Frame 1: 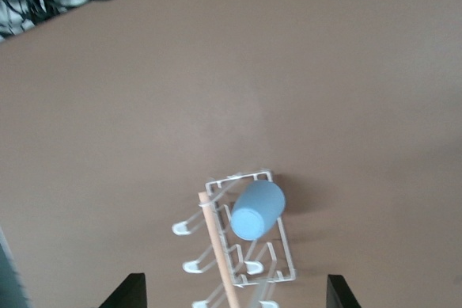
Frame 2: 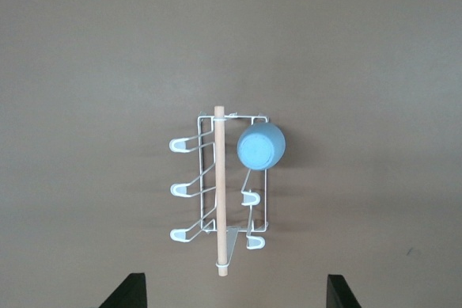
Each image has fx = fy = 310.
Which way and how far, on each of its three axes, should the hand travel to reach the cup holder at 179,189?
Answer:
Left: 0.104 metres, up: 0.017 metres and forward: 0.300 metres
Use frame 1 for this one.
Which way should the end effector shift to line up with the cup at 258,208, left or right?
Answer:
Right
